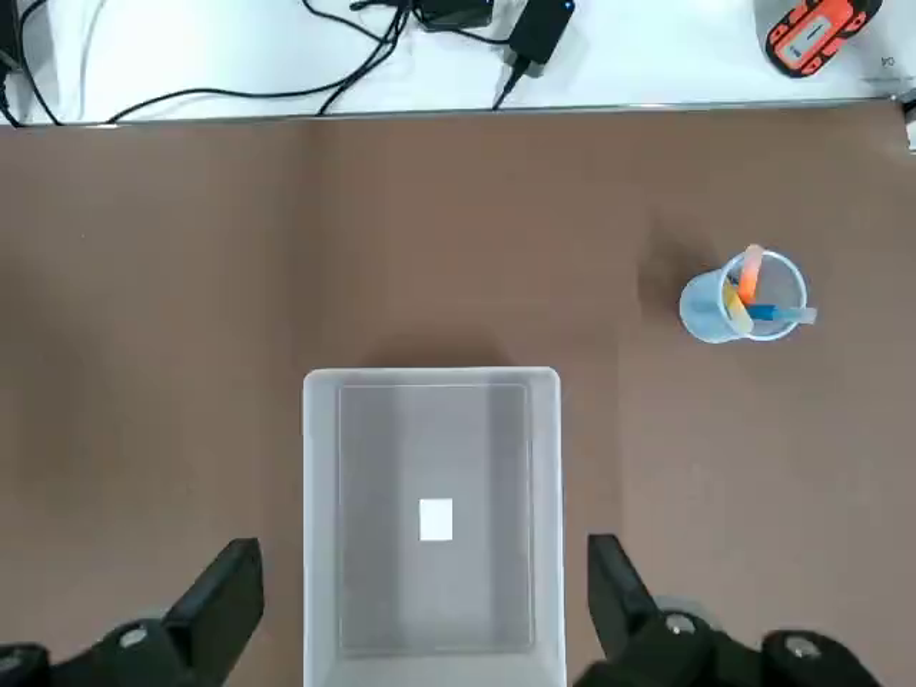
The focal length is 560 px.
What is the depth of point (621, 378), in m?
0.623
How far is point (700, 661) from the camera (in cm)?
8.6
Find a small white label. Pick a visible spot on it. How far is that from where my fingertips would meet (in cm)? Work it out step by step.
Where the fingertips would meet: at (429, 540), depth ≈ 15.6 cm
Small white label: at (437, 520), depth ≈ 60.3 cm
Ahead = object depth - fingertip depth = 60.3 - 15.6 = 44.7 cm
Right of the fingertips ≈ -1.6 cm
Down from the fingertips ≈ 13.5 cm
Distance = √(ahead² + right² + down²) = √(44.7² + (-1.6)² + 13.5²) = 46.7 cm
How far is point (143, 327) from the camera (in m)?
0.609
